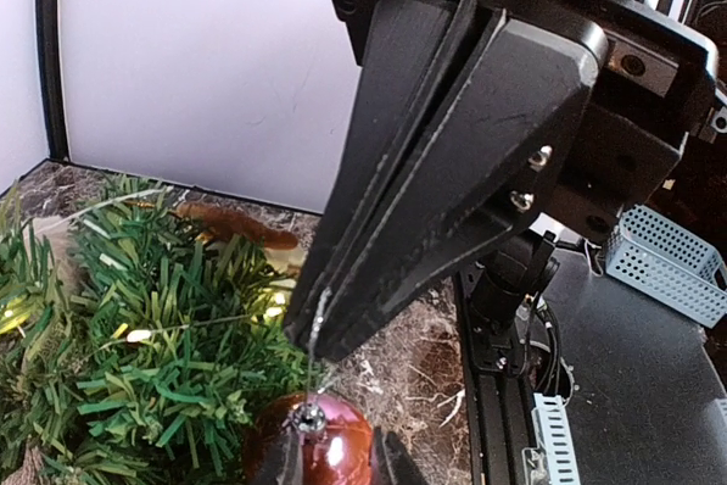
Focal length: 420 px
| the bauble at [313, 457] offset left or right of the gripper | 0.7 cm left. |
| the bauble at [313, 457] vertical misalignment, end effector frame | 2.4 cm down. |
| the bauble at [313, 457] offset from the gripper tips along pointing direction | 1.4 cm. |
